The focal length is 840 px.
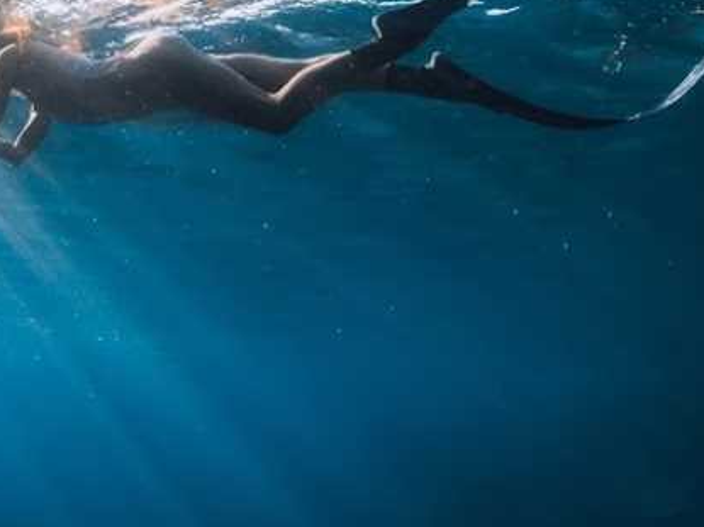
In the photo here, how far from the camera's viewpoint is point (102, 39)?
1389 cm

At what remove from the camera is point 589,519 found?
35186 mm

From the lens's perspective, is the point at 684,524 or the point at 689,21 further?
the point at 684,524

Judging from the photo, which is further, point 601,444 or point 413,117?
point 601,444

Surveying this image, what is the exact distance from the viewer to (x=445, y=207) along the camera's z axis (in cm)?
3071

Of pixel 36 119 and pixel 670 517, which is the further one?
pixel 670 517

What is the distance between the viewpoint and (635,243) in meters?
39.9

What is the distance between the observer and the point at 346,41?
14.8 meters

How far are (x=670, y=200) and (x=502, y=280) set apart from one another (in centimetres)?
1689

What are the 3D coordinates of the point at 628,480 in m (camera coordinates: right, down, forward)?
(10.98, 8.64, 38.38)

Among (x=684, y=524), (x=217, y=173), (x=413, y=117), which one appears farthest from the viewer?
(x=684, y=524)

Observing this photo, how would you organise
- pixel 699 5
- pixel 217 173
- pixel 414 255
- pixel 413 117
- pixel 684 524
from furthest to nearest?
pixel 414 255 → pixel 684 524 → pixel 217 173 → pixel 413 117 → pixel 699 5

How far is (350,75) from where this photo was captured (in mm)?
4963

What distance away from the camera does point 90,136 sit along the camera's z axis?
2059 cm

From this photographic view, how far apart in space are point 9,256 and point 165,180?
1457 centimetres

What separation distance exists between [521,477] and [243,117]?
41.4 meters

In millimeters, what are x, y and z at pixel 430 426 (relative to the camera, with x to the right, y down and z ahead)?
(6821, 14918, 84030)

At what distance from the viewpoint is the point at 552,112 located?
5326 mm

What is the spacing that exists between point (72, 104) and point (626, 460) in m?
39.3

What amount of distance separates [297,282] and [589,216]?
15.7m

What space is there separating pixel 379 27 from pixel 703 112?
65.4 feet

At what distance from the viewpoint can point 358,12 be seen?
13772mm

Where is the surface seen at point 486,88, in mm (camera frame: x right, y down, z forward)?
(755, -1016, 4947)
